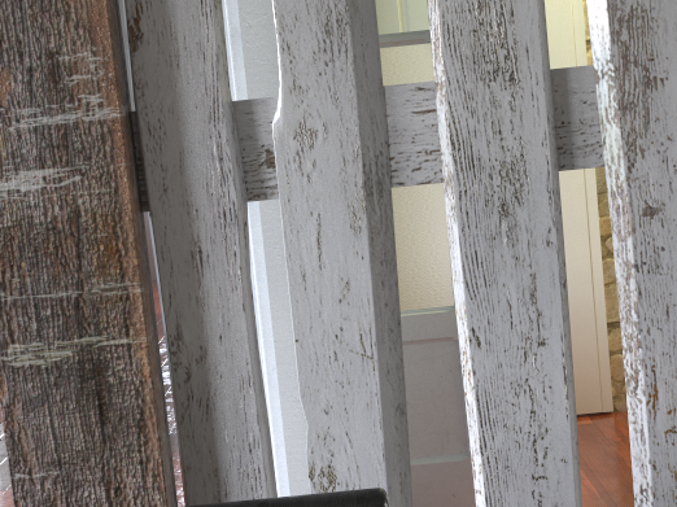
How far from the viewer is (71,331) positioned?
1309 mm

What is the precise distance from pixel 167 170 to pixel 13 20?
237 mm

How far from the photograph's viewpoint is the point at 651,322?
1.35 meters

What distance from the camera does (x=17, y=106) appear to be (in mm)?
1280

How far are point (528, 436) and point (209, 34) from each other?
60cm

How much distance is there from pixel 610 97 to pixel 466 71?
170 mm

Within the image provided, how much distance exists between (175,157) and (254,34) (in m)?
0.32

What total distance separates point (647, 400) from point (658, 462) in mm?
77

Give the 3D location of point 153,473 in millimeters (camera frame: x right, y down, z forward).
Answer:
(-213, 254, 1327)

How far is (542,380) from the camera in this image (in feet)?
4.46

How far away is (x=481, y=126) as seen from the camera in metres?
1.32

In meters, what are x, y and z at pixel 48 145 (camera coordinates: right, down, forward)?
(-0.32, -0.12, 1.28)

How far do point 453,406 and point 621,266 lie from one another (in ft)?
8.05

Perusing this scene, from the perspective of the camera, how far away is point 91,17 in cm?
127

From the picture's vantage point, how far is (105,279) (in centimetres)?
130

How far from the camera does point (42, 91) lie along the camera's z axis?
1.28 metres

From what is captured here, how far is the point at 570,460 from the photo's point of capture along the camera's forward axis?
4.49 feet

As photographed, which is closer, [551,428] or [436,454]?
[551,428]

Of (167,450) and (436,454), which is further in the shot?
(436,454)

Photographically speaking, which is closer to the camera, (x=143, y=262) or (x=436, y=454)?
(x=143, y=262)

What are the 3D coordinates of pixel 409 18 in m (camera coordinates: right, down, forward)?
(0.22, -0.74, 3.61)
